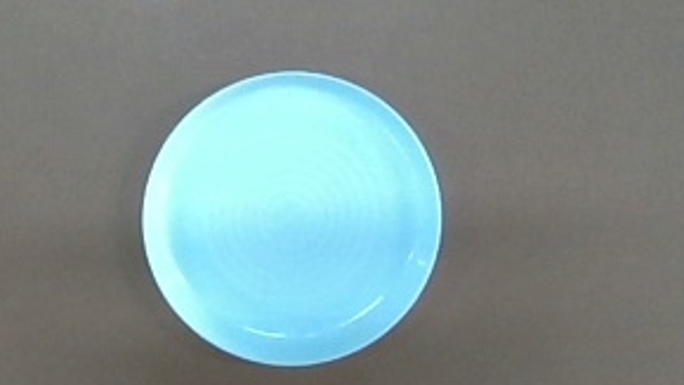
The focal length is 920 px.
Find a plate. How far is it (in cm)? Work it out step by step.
Location: (293, 211)
Edges: (142, 218), (439, 218)
Apparent size = 439 - 142 = 297 px
Physical size ≈ 18.6 cm
Depth = focal length × physical size / apparent size = 920 × 18.6 / 297 = 57.6 cm
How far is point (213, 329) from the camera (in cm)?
58.4
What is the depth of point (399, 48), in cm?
56.5
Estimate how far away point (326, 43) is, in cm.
56.5
